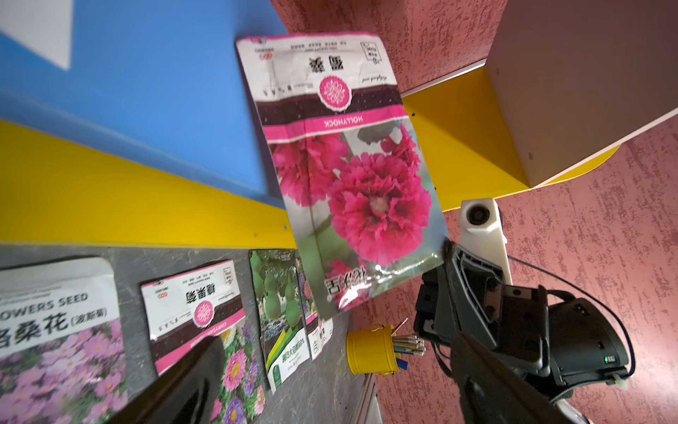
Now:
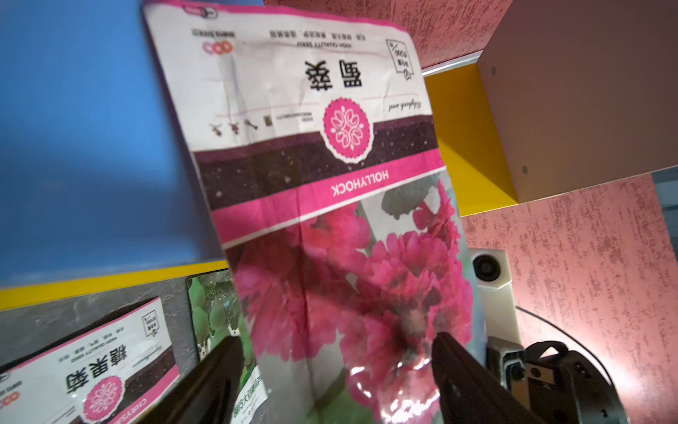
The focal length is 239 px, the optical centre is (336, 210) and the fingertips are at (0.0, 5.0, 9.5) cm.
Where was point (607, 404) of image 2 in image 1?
[606, 340]
